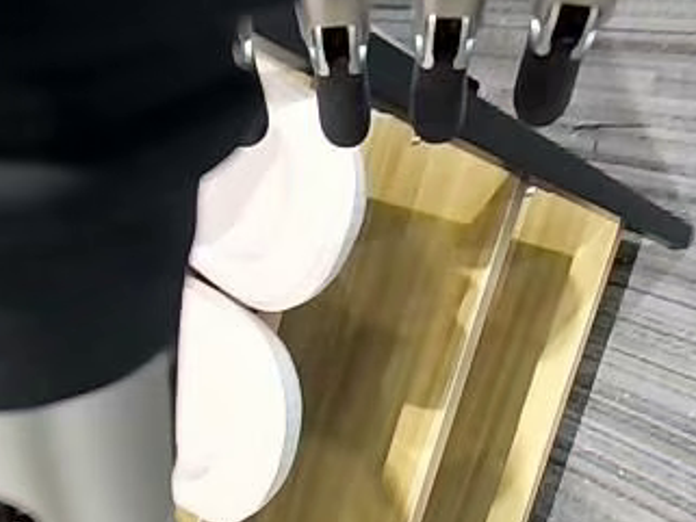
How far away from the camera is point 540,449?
1.959 feet

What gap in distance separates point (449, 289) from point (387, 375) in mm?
74

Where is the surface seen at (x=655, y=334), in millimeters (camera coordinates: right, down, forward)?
(283, 69, 642)

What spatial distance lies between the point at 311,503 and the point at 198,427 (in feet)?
0.696

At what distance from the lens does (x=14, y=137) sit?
43mm

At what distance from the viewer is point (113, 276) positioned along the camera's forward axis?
1.99 inches

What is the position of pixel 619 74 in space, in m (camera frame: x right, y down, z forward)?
(0.268, -0.184, 0.693)

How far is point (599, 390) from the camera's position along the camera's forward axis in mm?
665

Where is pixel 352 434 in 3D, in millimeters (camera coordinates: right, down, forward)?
(4, 121, 469)

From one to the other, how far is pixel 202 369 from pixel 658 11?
59.5 cm

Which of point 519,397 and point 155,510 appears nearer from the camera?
point 155,510

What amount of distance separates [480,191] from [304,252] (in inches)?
8.03

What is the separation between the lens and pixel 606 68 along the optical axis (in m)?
0.701

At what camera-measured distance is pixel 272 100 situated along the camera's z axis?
292mm

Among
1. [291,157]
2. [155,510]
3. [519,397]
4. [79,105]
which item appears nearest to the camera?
[79,105]

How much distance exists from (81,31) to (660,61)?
0.722 m

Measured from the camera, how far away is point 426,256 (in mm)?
453

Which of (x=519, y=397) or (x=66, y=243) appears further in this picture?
(x=519, y=397)

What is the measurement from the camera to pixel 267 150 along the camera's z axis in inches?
11.48

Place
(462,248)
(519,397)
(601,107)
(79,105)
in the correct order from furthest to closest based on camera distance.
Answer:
1. (601,107)
2. (519,397)
3. (462,248)
4. (79,105)

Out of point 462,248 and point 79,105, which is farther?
point 462,248

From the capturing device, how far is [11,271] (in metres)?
0.046

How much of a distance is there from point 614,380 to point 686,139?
23.3cm
